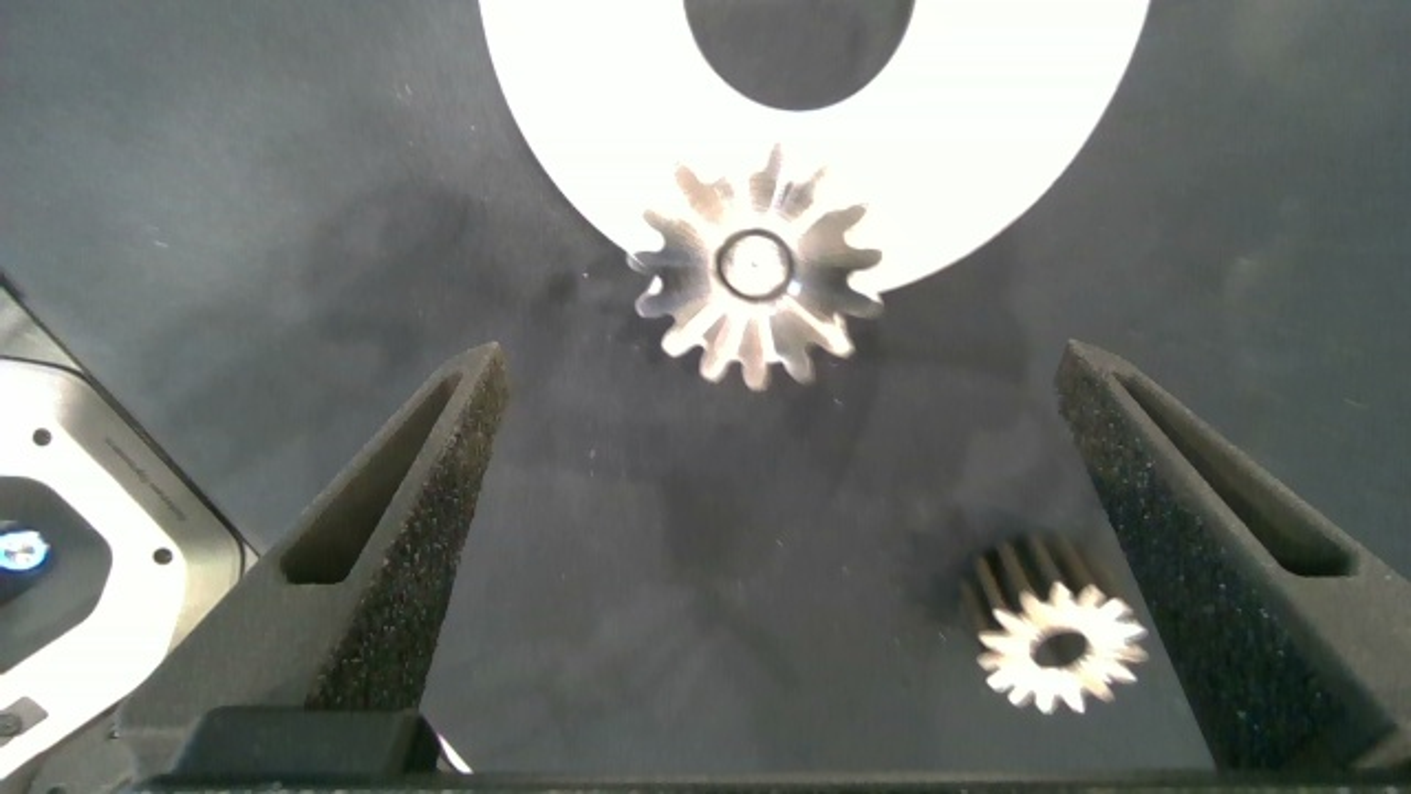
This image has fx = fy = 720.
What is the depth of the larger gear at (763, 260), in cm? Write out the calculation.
Real span ≈ 3.9 cm
Edges: (703, 348), (822, 175)
Span in pixels = √((822 − 703)² + (348 − 175)²) = 210 px
Distance = focal length × real span / span in pixels = 720 × 3.9 / 210 = 13.4 cm
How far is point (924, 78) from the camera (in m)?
0.155
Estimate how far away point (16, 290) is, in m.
0.201
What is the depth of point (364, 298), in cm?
19.2
